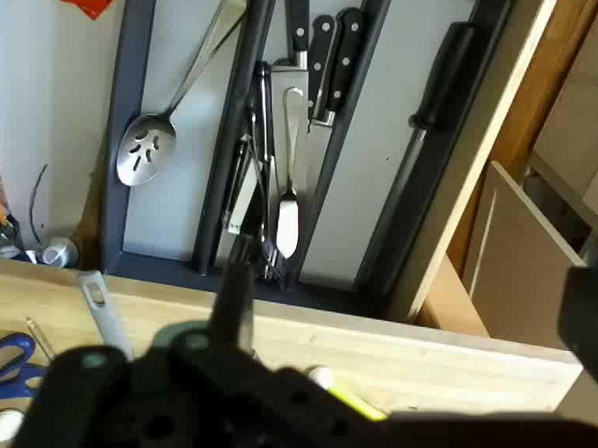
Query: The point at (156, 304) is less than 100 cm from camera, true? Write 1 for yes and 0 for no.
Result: 1
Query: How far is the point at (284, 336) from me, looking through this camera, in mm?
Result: 519 mm
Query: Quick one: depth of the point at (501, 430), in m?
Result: 0.093 m
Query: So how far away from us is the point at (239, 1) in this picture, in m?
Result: 0.541 m
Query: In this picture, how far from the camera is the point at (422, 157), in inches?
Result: 24.6 in
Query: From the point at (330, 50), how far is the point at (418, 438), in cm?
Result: 51.7 cm
